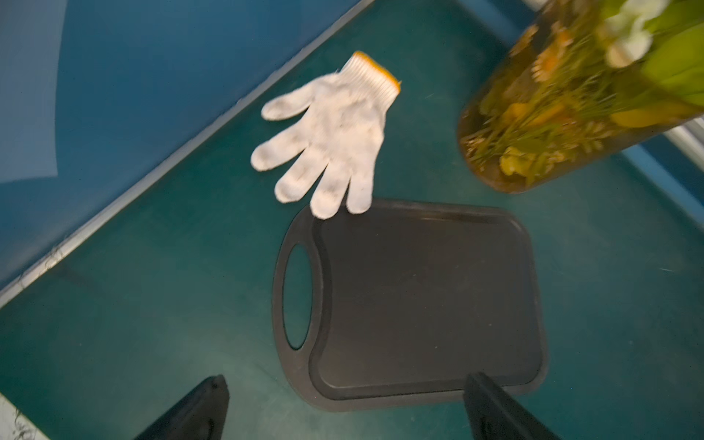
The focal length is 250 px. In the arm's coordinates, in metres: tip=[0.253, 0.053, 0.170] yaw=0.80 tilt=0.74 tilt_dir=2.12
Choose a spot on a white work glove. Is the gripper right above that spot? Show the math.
White work glove: pixel (331, 137)
Where the gripper would land: (314, 327)
Offset right in the picture ≈ 0.013 m
Offset up in the picture ≈ 0.190 m
Picture right, in the arm's axes = (cos(yaw), sin(yaw)) = (cos(0.80), sin(0.80)) = (0.697, 0.717)
Picture up, in the arm's axes = (-sin(yaw), cos(yaw)) = (-0.717, 0.697)
Move = offset right · picture right + offset up · picture up = 0.013 · (0.697, 0.717) + 0.190 · (-0.717, 0.697) = (-0.127, 0.142) m
Goal = tip + move = (0.253, 0.053) + (-0.127, 0.142) = (0.126, 0.195) m
Distance to move = √((-0.127)² + 0.142²) = 0.191 m
Lined up (within 0.02 m)? 0.191 ≥ 0.02, so no
